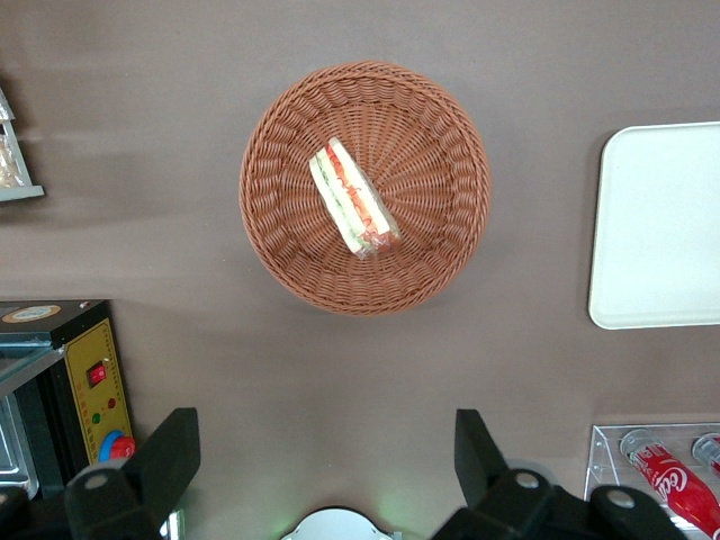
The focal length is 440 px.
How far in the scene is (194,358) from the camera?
2.078 ft

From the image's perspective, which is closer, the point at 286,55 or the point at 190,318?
the point at 286,55

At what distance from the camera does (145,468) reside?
112mm

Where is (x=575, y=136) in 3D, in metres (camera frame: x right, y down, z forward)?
(0.263, -0.173, 0.538)

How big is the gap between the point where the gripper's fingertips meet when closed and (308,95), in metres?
0.415

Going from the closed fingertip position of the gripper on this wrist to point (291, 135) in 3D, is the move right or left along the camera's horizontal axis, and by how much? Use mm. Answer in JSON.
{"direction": "left", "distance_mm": 74}

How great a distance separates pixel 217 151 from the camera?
21.76 inches

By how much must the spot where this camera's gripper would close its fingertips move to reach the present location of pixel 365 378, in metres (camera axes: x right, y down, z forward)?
(0.015, 0.097, 0.473)

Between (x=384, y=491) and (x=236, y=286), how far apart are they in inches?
15.66

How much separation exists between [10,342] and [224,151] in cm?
33.4

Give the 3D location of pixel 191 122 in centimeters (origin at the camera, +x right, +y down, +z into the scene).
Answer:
(-21.4, -19.3, 54.4)

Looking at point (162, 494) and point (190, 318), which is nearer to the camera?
point (162, 494)

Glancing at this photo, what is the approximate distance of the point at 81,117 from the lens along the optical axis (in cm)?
54.5

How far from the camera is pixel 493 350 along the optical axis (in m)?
0.620

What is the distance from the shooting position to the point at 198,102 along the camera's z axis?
1.764 feet

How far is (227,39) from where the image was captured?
518mm

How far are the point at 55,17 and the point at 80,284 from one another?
0.331 m

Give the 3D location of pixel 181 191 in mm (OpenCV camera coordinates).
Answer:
(-237, -110, 568)

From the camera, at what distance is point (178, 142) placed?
55.1 cm

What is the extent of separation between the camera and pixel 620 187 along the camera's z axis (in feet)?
1.811

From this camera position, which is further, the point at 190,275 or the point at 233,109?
the point at 190,275

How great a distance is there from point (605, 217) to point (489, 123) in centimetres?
19.6

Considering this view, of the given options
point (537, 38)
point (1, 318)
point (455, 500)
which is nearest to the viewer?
point (537, 38)

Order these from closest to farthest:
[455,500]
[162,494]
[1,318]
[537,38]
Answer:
[162,494], [537,38], [1,318], [455,500]

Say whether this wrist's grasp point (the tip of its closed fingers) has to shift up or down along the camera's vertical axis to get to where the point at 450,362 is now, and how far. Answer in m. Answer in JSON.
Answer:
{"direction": "down", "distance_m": 0.072}

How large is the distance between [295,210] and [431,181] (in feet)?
0.576

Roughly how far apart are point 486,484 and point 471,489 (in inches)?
0.48
